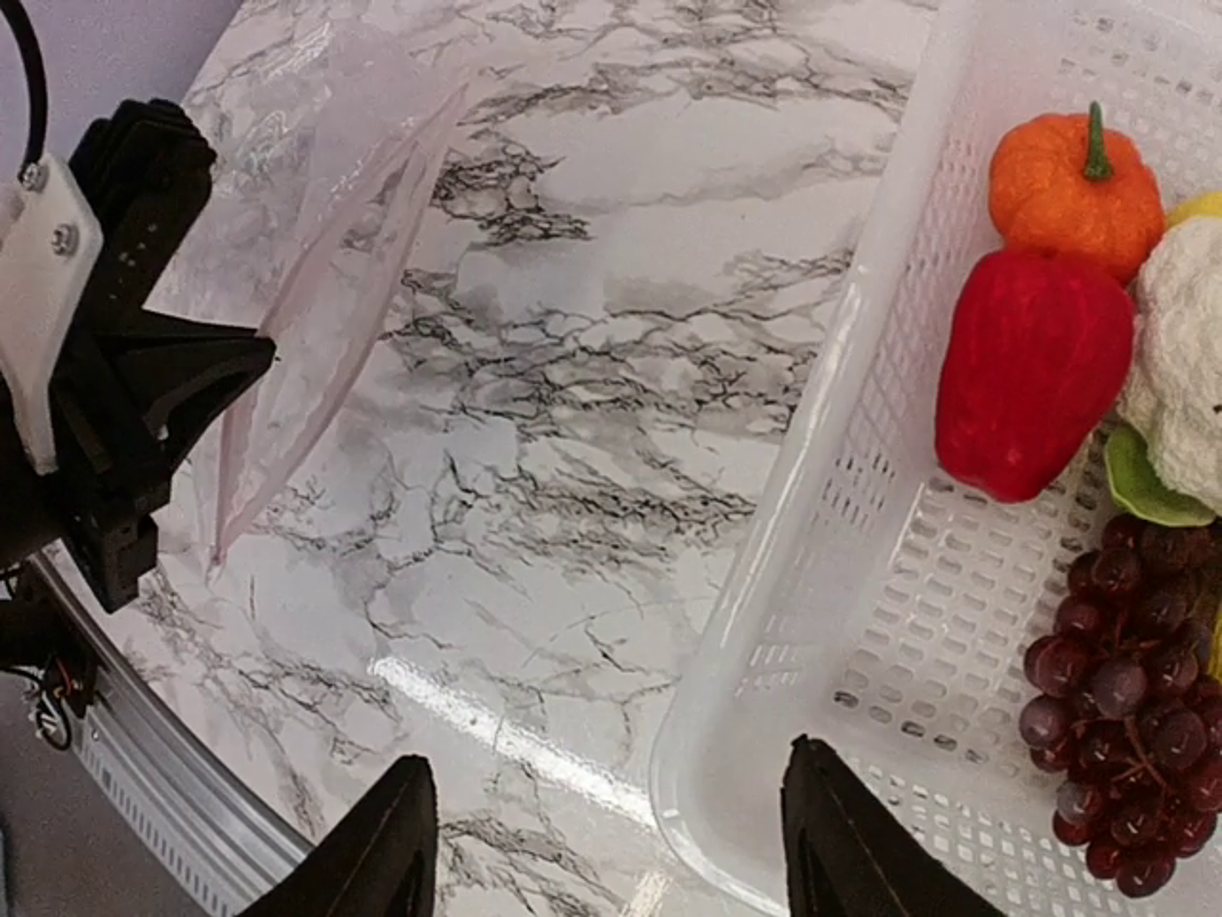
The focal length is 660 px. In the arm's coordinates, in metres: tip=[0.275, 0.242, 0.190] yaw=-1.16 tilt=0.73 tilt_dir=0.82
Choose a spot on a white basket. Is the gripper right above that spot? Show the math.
White basket: at (841, 575)
Spot straight below the gripper: (701, 702)
Gap right in the picture ≈ 0.039 m
Gap up in the picture ≈ 0.033 m
Picture right, in the arm's axes = (cos(yaw), sin(yaw)) = (cos(-1.16), sin(-1.16)) = (0.399, -0.917)
Picture up, in the arm's axes = (-sin(yaw), cos(yaw)) = (0.917, 0.399)
Move = gap right × picture right + gap up × picture up = 0.039 × (0.399, -0.917) + 0.033 × (0.917, 0.399) = (0.046, -0.023) m
New position = tip + move = (0.275, 0.242) + (0.046, -0.023) = (0.321, 0.219) m
Distance to move = √(0.046² + (-0.023)²) = 0.051 m
Lined up (within 0.02 m)? 0.051 ≥ 0.02, so no
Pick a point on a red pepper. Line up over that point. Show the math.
Red pepper: at (1030, 373)
Spot straight below the gripper: (701, 702)
Gap right in the picture ≈ 0.111 m
Gap up in the picture ≈ 0.094 m
Picture right, in the arm's axes = (cos(yaw), sin(yaw)) = (cos(-1.16), sin(-1.16)) = (0.399, -0.917)
Picture up, in the arm's axes = (-sin(yaw), cos(yaw)) = (0.917, 0.399)
Move = gap right × picture right + gap up × picture up = 0.111 × (0.399, -0.917) + 0.094 × (0.917, 0.399) = (0.130, -0.064) m
New position = tip + move = (0.275, 0.242) + (0.130, -0.064) = (0.405, 0.178) m
Distance to move = √(0.130² + (-0.064)²) = 0.145 m
Lined up before the move (within 0.02 m)? 0.145 ≥ 0.02, so no
